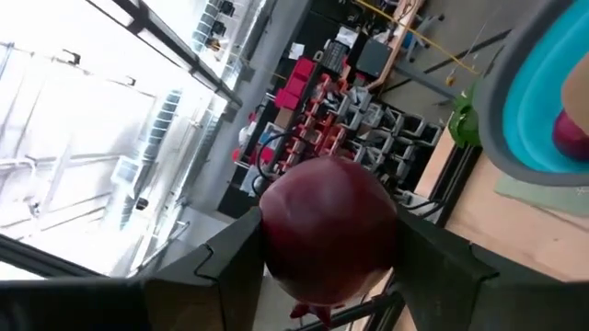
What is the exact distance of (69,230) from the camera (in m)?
3.702

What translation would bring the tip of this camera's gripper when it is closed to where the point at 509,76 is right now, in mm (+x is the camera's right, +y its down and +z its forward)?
(182, -101, 157)

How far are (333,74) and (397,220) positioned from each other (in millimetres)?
2363

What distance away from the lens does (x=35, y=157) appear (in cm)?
295.8

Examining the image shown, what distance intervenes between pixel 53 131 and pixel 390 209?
3.926 metres

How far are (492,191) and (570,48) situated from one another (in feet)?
1.134

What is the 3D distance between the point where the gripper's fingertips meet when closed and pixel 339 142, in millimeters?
2193

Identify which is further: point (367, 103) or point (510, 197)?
point (367, 103)

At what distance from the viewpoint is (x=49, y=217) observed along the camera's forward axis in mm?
3379

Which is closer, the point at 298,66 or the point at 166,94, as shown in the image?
the point at 298,66

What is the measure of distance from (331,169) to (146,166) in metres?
5.010

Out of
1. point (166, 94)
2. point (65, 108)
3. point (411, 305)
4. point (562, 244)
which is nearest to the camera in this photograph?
point (411, 305)

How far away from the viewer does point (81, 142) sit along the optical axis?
343.0cm

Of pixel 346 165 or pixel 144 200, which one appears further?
pixel 144 200

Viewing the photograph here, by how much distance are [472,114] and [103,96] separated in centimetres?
399.0

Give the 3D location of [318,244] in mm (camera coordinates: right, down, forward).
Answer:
(6, 21, 81)

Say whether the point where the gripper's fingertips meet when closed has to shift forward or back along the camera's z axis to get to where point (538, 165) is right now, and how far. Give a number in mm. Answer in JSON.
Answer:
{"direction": "forward", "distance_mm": 100}

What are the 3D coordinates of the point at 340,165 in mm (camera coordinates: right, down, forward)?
(14, -1, 92)

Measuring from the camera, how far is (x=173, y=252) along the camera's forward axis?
5098 mm

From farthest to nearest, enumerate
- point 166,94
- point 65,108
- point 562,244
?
point 166,94 > point 65,108 > point 562,244

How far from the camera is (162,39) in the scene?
3065 mm

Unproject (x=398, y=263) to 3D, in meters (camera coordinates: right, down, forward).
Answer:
(0.032, 0.030, 0.093)

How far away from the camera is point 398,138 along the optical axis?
7.254 feet

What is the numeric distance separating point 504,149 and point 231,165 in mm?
4897

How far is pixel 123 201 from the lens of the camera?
426.9 cm

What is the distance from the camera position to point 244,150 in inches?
159.26

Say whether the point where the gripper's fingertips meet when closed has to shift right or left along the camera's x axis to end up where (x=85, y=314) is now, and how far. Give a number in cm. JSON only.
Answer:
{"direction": "left", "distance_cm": 3.6}
